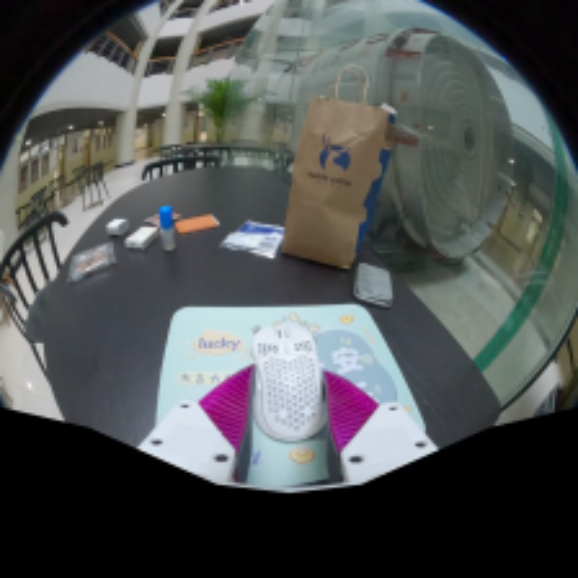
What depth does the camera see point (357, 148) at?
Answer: About 26.8 cm from the camera.
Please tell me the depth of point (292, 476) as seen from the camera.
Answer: 13.6 cm.
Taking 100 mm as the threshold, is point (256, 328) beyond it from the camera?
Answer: Yes.
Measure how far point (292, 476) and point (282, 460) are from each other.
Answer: Looks like 1.8 cm.
